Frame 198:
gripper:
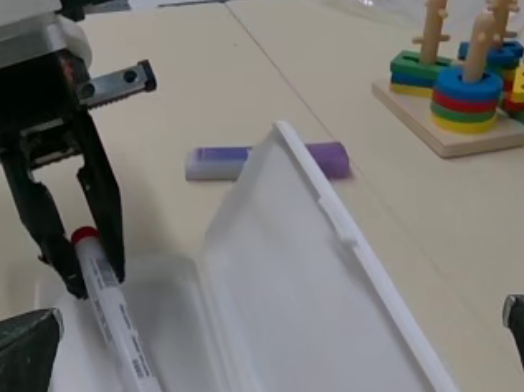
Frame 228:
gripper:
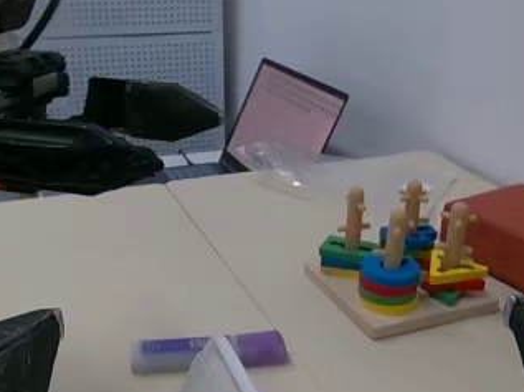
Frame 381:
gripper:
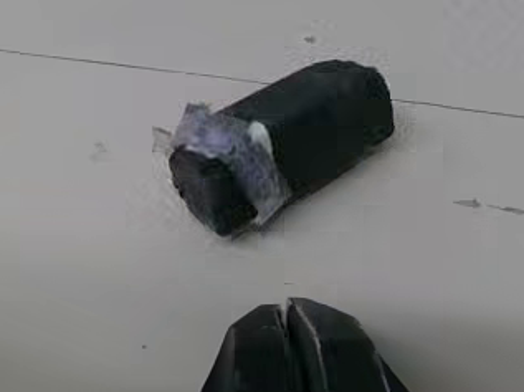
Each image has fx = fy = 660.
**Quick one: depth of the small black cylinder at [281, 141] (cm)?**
Looks like 10.9 cm.

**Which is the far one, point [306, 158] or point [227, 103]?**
Point [227, 103], by depth.

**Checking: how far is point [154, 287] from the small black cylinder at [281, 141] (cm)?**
I'd say 3.2 cm.

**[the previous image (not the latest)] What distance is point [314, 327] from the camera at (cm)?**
I'd say 53.2 cm.

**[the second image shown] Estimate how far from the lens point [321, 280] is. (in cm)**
Its depth is about 59.0 cm.

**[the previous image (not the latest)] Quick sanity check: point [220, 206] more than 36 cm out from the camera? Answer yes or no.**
yes

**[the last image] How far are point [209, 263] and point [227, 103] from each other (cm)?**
It comes to 3.7 cm.

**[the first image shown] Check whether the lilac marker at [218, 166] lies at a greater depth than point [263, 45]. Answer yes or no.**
no

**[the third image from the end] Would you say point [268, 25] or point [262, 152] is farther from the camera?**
Point [268, 25], it's more distant.

